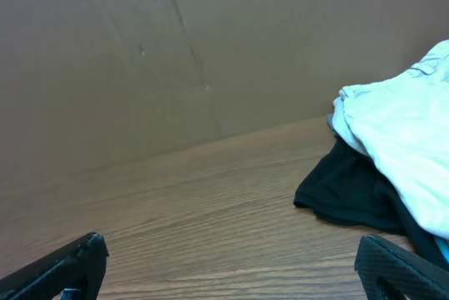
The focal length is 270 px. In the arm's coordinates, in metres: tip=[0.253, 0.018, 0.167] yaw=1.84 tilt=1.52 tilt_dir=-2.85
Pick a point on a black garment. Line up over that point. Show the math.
Black garment: at (348, 192)
Where the gripper would land: below the picture
Gap right in the picture ≈ 0.103 m
Gap up in the picture ≈ 0.205 m
Picture right, in the arm's axes = (cos(yaw), sin(yaw)) = (cos(1.84), sin(1.84)) = (-0.266, 0.964)
Picture up, in the arm's axes = (-sin(yaw), cos(yaw)) = (-0.964, -0.266)
Move = gap right * picture right + gap up * picture up = 0.103 * (-0.266, 0.964) + 0.205 * (-0.964, -0.266) = (-0.225, 0.045) m
Target = tip + move = (0.253, 0.018) + (-0.225, 0.045) = (0.028, 0.063) m
Length of the move = sqrt((-0.225)^2 + 0.045^2) = 0.229 m
Already lined up (within 0.02 m)? 0.229 >= 0.02, so no
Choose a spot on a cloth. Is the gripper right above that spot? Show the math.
Cloth: at (417, 119)
Where the gripper would land: below the picture
Gap right in the picture ≈ 0.216 m
Gap up in the picture ≈ 0.261 m
Picture right, in the arm's axes = (cos(yaw), sin(yaw)) = (cos(1.84), sin(1.84)) = (-0.266, 0.964)
Picture up, in the arm's axes = (-sin(yaw), cos(yaw)) = (-0.964, -0.266)
Move = gap right * picture right + gap up * picture up = 0.216 * (-0.266, 0.964) + 0.261 * (-0.964, -0.266) = (-0.309, 0.139) m
Target = tip + move = (0.253, 0.018) + (-0.309, 0.139) = (-0.056, 0.157) m
Length of the move = sqrt((-0.309)^2 + 0.139^2) = 0.339 m
Lined up (within 0.02 m)? 0.339 >= 0.02, so no
